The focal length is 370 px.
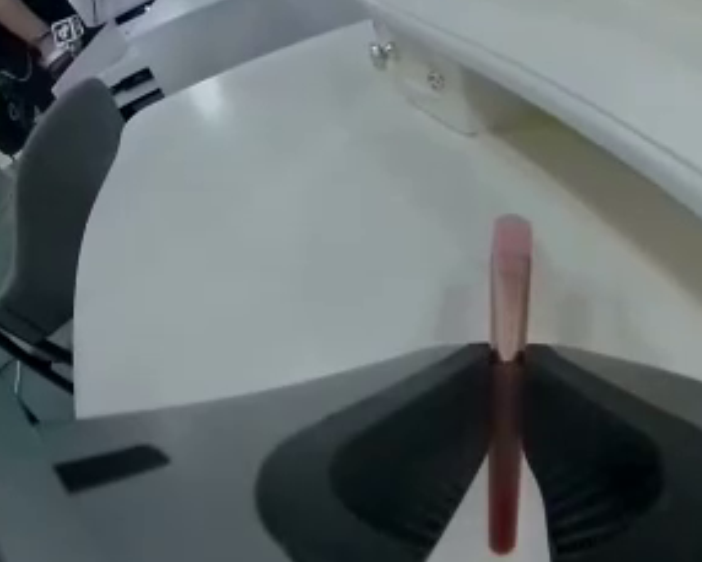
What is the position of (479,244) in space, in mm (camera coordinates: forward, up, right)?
(191, 18, 67)

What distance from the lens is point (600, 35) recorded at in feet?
0.380

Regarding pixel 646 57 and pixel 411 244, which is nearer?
pixel 646 57

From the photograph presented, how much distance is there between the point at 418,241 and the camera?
0.207 metres

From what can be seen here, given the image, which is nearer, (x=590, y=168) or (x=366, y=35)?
(x=590, y=168)

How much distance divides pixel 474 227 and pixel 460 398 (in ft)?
0.401

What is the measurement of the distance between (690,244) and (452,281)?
5.12 inches

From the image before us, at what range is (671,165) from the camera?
0.078 metres

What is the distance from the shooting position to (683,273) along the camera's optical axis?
0.135 meters

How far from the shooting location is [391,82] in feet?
1.000

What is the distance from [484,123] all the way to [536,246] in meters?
0.103

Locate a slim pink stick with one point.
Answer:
(509, 268)

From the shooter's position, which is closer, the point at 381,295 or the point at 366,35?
the point at 381,295

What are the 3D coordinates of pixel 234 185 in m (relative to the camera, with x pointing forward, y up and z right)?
(0.291, 0.068, -0.090)

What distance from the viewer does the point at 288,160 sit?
0.287 metres

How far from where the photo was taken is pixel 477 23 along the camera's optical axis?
15.2 centimetres

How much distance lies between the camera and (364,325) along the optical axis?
19.3 centimetres

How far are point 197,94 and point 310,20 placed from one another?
0.580m
